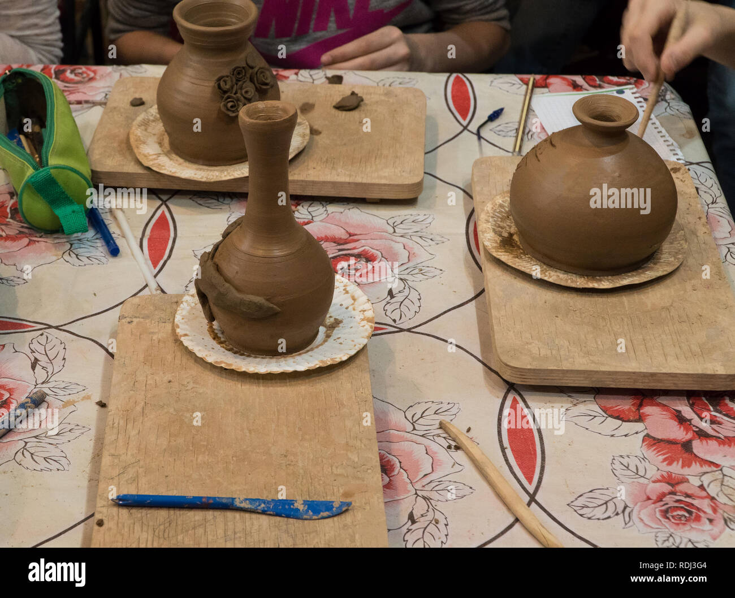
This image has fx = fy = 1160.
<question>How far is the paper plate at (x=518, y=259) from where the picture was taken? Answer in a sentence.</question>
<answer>Seen from the camera, the paper plate at (x=518, y=259) lies at a depth of 1.032 m.</answer>
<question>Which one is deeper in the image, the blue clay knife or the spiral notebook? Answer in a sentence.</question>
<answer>Of the two, the spiral notebook and the blue clay knife, the farther is the spiral notebook.</answer>
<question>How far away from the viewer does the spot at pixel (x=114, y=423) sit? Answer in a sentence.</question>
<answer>The distance between the lens and the spot at pixel (x=114, y=423) is 0.877 m.</answer>
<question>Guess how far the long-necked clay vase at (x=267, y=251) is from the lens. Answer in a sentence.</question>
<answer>The long-necked clay vase at (x=267, y=251) appears at a camera distance of 0.901 m.</answer>
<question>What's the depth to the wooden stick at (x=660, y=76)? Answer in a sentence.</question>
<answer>The depth at the wooden stick at (x=660, y=76) is 1.087 m.</answer>
